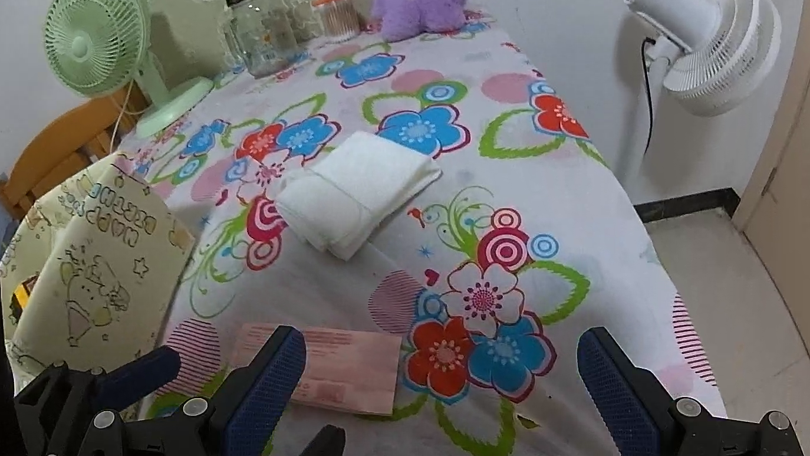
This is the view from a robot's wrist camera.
Which side of the pink tissue packet near (x=349, y=373), left or right from the camera's view, can a gripper come in from sideways with no risk of bumping the white floor fan near (x=716, y=48)?
Answer: Left
Sorting items by how far they are from the camera, farthest first, does the pink tissue packet near (x=349, y=373) come after the white floor fan near (x=716, y=48)?
Answer: Yes
Which side of the photo, top or bottom, should a crop start from so that the pink tissue packet near (x=349, y=373) disappears before the white floor fan near (x=716, y=48)?
Answer: Bottom
Which half of the picture (right or left) would you mask so that the white floor fan near (x=716, y=48) stays visible?
Answer: Left
